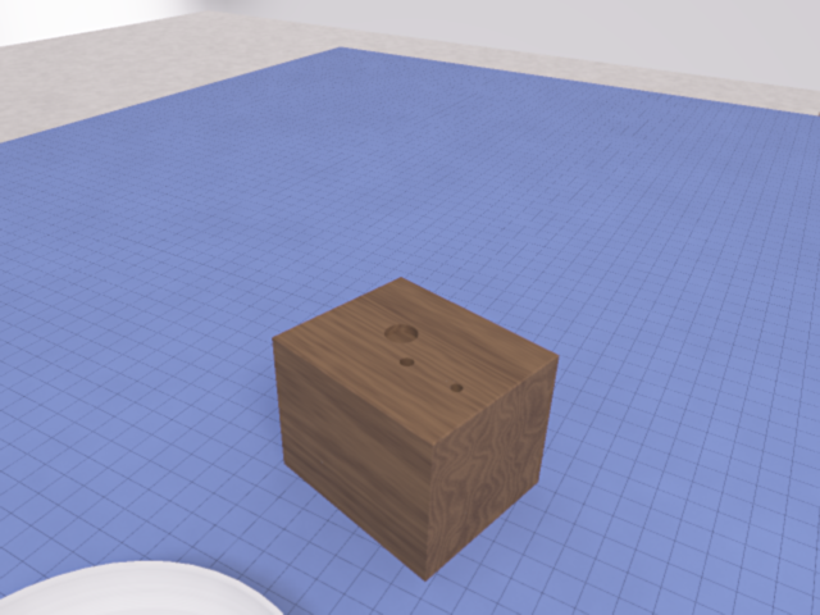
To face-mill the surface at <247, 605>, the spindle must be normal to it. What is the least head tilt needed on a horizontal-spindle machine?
approx. 5°
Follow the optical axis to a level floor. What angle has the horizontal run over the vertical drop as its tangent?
approx. 59°
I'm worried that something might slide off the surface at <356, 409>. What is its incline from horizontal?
approx. 90°
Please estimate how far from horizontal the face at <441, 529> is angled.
approx. 90°
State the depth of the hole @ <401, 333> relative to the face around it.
approx. 0.3 centimetres
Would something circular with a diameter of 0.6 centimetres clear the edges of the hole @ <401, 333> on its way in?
yep
